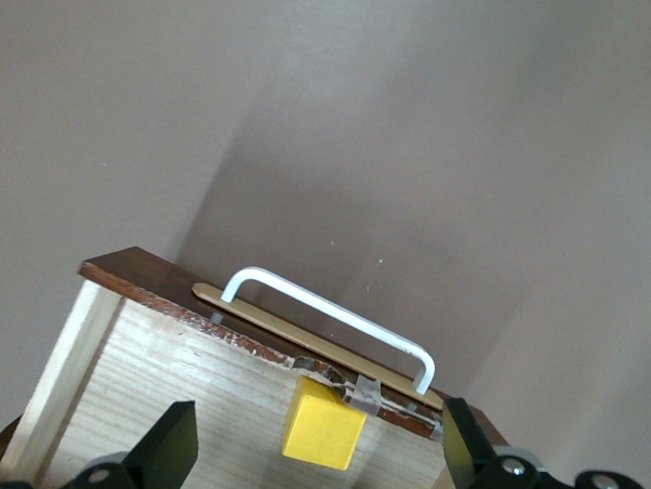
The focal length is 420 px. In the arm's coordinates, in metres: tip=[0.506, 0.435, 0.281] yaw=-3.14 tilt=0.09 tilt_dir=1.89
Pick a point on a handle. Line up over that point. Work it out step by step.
Handle: pixel (334, 314)
Where the gripper would land: (324, 298)
Error right in the image ≈ 0.007 m
Error up in the image ≈ -0.012 m
Image right, in the arm's axes = (cos(yaw), sin(yaw)) = (cos(-3.14), sin(-3.14)) = (-1.000, -0.002)
Image up, in the arm's axes = (-sin(yaw), cos(yaw)) = (0.002, -1.000)
Move = error right × image right + error up × image up = 0.007 × (-1.000, -0.002) + (-0.012) × (0.002, -1.000) = (-0.007, 0.012) m
New position = tip + move = (0.506, 0.435) + (-0.007, 0.012) = (0.499, 0.447) m
Length of the move = √((-0.007)² + 0.012²) = 0.014 m
Lined up to begin with (within 0.02 m)? 0.014 < 0.02, so yes
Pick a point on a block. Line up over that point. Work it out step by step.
Block: pixel (321, 425)
Where the gripper would land: (324, 298)
Error right in the image ≈ -0.003 m
Error up in the image ≈ -0.085 m
Image right, in the arm's axes = (cos(yaw), sin(yaw)) = (cos(-3.14), sin(-3.14)) = (-1.000, -0.002)
Image up, in the arm's axes = (-sin(yaw), cos(yaw)) = (0.002, -1.000)
Move = error right × image right + error up × image up = -0.003 × (-1.000, -0.002) + (-0.085) × (0.002, -1.000) = (0.003, 0.085) m
New position = tip + move = (0.506, 0.435) + (0.003, 0.085) = (0.509, 0.520) m
Length of the move = √(0.003² + 0.085²) = 0.085 m
Lined up to begin with (within 0.02 m)? 0.085 ≥ 0.02, so no
